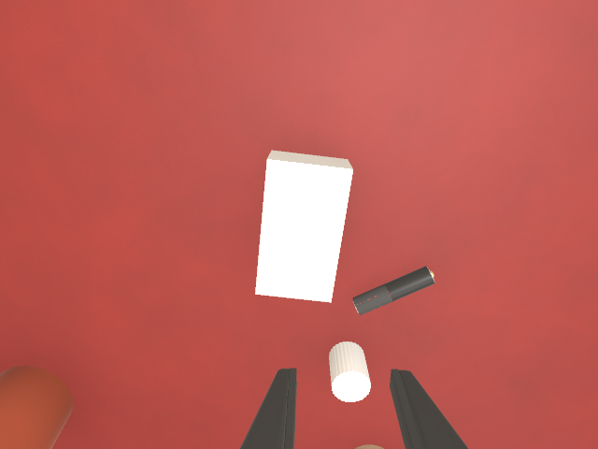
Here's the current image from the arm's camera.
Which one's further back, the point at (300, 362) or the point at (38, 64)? point at (300, 362)
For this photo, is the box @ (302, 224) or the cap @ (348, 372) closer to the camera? box
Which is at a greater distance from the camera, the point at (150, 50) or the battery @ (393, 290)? battery @ (393, 290)
